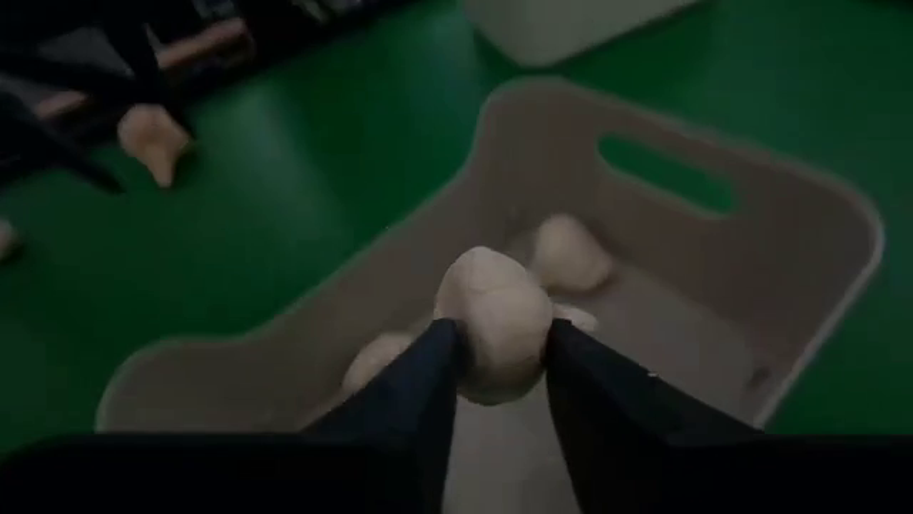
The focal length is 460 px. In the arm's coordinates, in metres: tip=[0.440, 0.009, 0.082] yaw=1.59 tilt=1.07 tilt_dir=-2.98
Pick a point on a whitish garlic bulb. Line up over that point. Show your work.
Whitish garlic bulb: at (492, 336)
Where the gripper would land: (505, 338)
Gap right in the image ≈ -0.001 m
Gap up in the image ≈ -0.007 m
Image right, in the arm's axes = (cos(yaw), sin(yaw)) = (cos(1.59), sin(1.59)) = (-0.019, 1.000)
Image up, in the arm's axes = (-sin(yaw), cos(yaw)) = (-1.000, -0.019)
Move = gap right × image right + gap up × image up = -0.001 × (-0.019, 1.000) + (-0.007) × (-1.000, -0.019) = (0.007, -0.001) m
New position = tip + move = (0.440, 0.009) + (0.007, -0.001) = (0.447, 0.008) m
Distance to move = √(0.007² + (-0.001)²) = 0.007 m
Already lined up (within 0.02 m)? 0.007 < 0.02, so yes
